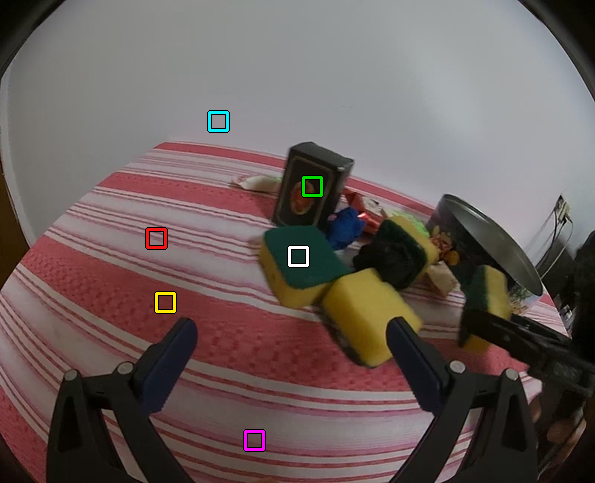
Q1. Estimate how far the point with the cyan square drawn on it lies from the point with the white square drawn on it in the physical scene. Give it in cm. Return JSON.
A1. {"value_cm": 38.3}

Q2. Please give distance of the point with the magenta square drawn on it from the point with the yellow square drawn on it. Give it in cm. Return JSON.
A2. {"value_cm": 11.6}

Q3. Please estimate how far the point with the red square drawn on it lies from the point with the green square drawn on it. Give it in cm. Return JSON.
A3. {"value_cm": 16.0}

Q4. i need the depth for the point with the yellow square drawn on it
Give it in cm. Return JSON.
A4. {"value_cm": 15.0}

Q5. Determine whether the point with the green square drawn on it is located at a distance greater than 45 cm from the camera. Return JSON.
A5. {"value": false}

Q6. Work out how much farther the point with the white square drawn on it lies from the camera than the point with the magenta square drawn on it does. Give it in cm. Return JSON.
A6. {"value_cm": 8.3}

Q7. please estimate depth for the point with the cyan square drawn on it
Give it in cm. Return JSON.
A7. {"value_cm": 39.6}

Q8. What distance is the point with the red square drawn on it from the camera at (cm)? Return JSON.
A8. {"value_cm": 19.5}

